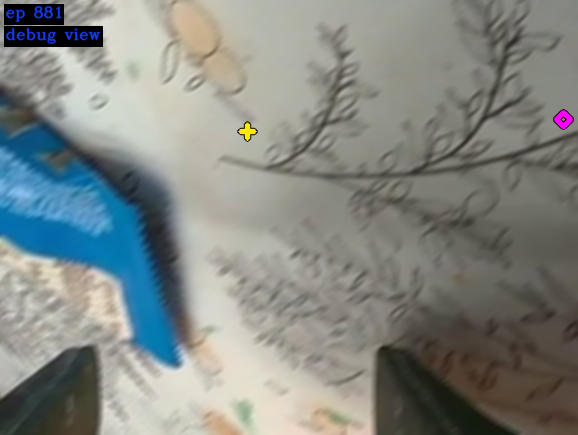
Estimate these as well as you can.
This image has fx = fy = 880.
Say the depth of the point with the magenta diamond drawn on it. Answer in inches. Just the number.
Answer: 3.8
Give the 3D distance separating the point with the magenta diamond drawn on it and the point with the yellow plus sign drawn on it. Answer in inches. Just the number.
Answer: 2.2
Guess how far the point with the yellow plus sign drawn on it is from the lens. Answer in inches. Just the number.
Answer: 5.5
